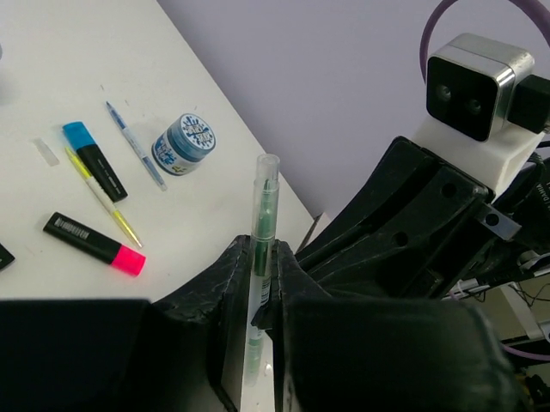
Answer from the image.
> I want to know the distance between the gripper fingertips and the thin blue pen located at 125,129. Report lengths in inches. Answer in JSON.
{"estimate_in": 15.6}
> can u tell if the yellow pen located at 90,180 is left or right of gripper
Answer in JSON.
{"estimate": "left"}
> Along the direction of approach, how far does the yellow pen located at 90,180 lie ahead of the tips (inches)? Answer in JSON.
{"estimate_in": 7.4}
